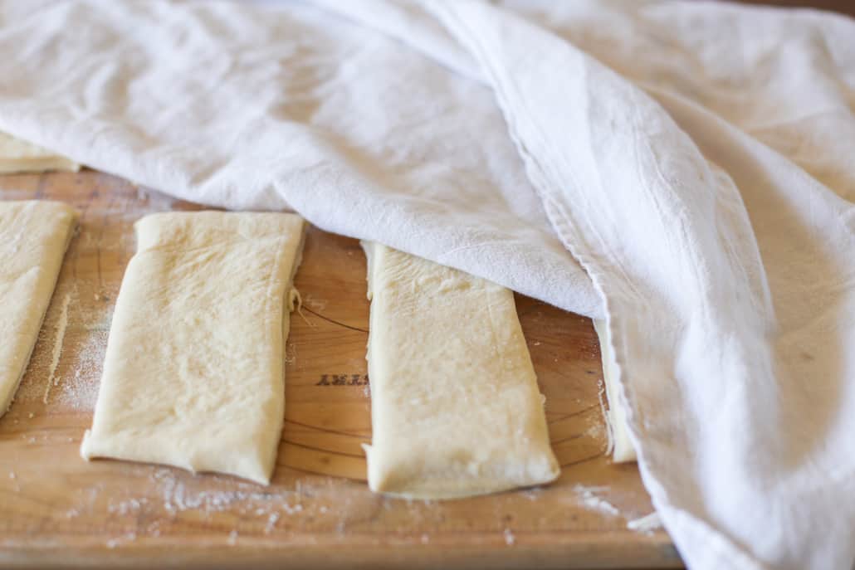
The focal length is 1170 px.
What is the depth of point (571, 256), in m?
0.514
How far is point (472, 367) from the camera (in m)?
0.471
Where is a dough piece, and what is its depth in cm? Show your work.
Position in the image: (201, 345)
Opposite edges: (170, 463), (232, 215)
Size in pixels = √((232 − 170)² + (463 − 215)²) = 256 px
True size ≈ 10.5 cm
Distance = focal length × true size ÷ size in pixels = 1170 × 10.5 ÷ 256 = 48.0 cm
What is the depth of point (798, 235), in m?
0.519
